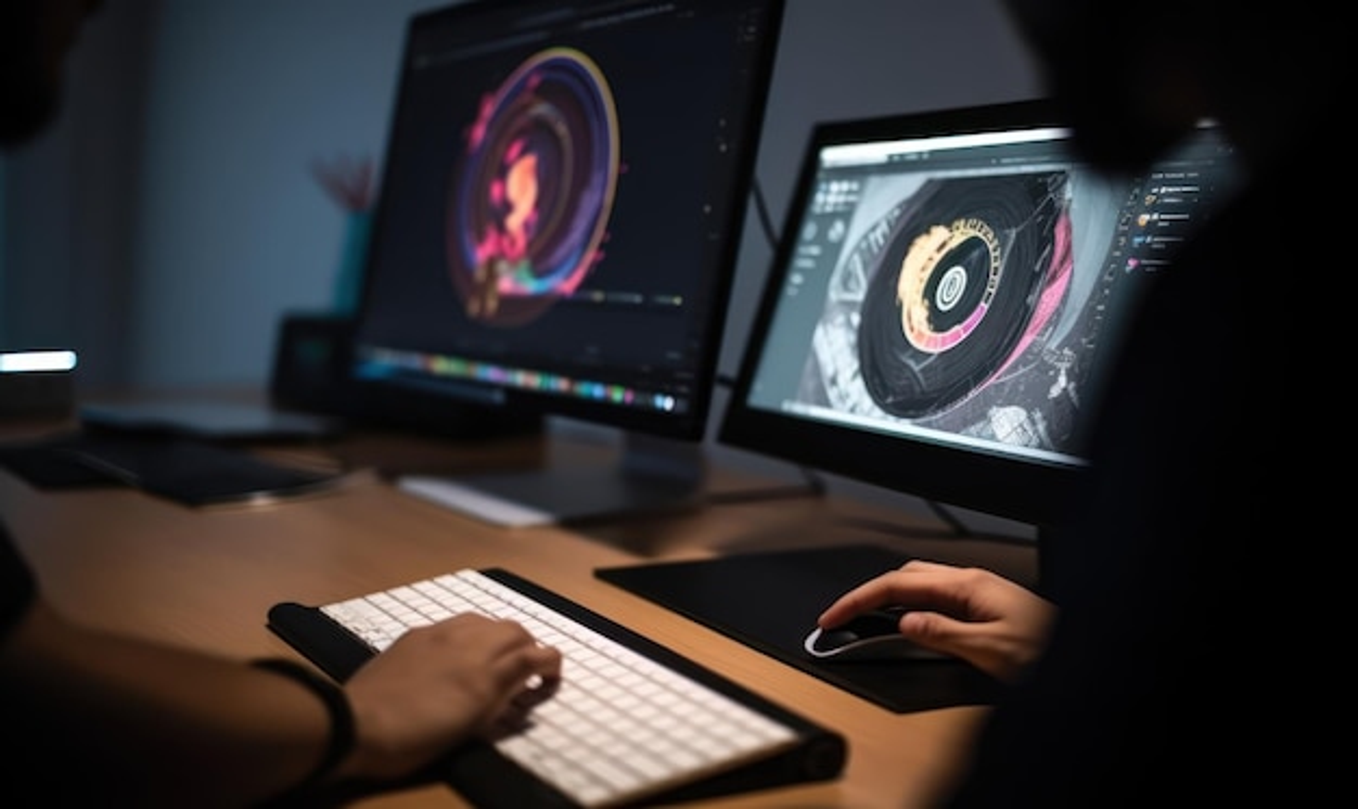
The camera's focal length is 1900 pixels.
1. Estimate, in the real 3D scene, the distance from the computer mouse located at (866, 640) to the black bracelet located at (330, 705). Report lengths in metres. No need to be exact.
0.3
2. Would you say the monitor stand located at (575, 486) or the computer mouse located at (866, 640) is farther from the camera?
monitor stand
3. Which is further off, the black desk mat located at (790, 614) or the black bracelet located at (330, 705)?
black desk mat
4. From where the camera is, is the spot at (434, 100) the more distant one compared to the spot at (1228, 653)? Write 1 for yes and 0 for no.
1
